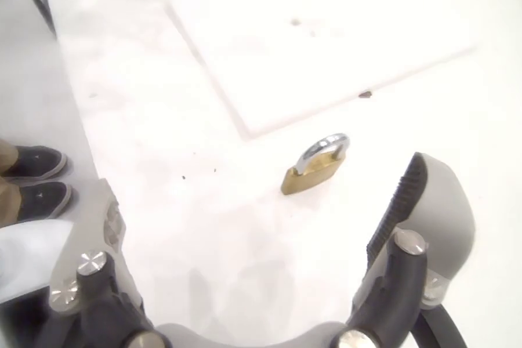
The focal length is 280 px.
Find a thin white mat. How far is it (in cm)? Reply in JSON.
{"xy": [312, 40], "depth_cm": 28.9}
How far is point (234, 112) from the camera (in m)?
0.243
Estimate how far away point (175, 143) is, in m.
0.227
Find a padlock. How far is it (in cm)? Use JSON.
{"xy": [315, 165], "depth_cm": 19.6}
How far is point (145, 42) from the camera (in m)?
0.272
